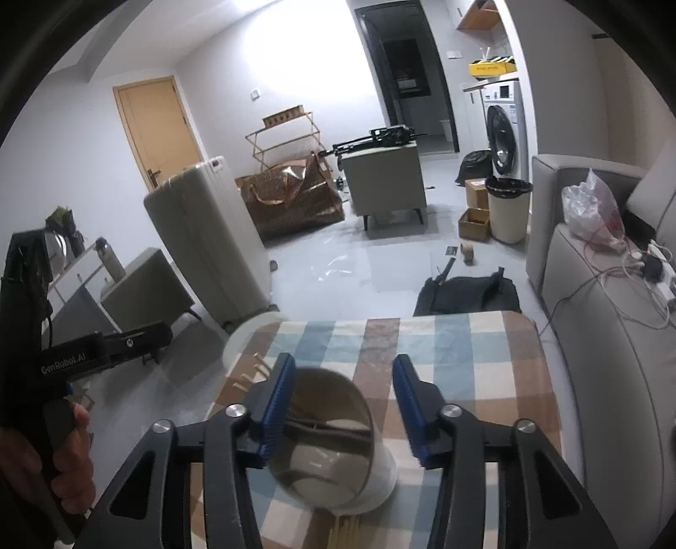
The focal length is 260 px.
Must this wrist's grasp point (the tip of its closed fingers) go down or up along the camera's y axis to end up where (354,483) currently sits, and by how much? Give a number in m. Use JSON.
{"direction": "down", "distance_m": 0.129}

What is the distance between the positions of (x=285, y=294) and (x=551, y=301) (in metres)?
1.156

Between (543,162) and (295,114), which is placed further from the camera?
(295,114)

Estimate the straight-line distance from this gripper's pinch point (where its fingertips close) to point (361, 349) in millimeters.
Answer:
322

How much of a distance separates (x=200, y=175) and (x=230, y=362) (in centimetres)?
65.3

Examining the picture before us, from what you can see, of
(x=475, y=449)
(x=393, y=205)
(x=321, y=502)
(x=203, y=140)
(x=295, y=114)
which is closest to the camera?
(x=475, y=449)

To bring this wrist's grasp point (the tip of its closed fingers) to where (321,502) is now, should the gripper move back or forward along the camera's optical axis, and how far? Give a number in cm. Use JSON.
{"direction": "forward", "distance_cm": 5.0}

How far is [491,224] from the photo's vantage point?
3.725 feet

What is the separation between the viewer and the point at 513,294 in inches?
28.41

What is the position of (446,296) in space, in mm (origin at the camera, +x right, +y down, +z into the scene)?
(355, 12, 861)

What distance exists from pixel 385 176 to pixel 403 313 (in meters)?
0.793

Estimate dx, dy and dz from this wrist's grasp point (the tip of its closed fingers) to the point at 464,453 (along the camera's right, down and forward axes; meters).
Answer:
(0.033, 0.010, -0.070)

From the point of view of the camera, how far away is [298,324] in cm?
54.0

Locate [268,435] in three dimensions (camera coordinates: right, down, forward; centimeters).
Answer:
(-2.6, 4.8, 7.6)

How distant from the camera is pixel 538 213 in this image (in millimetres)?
665

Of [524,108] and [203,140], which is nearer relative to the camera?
[524,108]

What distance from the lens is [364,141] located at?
1.354m

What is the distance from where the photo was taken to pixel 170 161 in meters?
2.014

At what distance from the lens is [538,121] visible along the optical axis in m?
0.758

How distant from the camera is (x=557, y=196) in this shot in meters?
0.526

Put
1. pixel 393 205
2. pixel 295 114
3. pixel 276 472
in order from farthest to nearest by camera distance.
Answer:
pixel 295 114, pixel 393 205, pixel 276 472

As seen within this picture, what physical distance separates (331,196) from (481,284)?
127.0cm

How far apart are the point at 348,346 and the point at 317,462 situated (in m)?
0.258

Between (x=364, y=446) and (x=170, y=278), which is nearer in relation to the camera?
(x=364, y=446)

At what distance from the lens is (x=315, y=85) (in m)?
1.862

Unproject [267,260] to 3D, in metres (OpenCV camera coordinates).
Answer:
(-0.426, -0.179, 1.387)

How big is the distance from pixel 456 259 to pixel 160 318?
149.1 centimetres
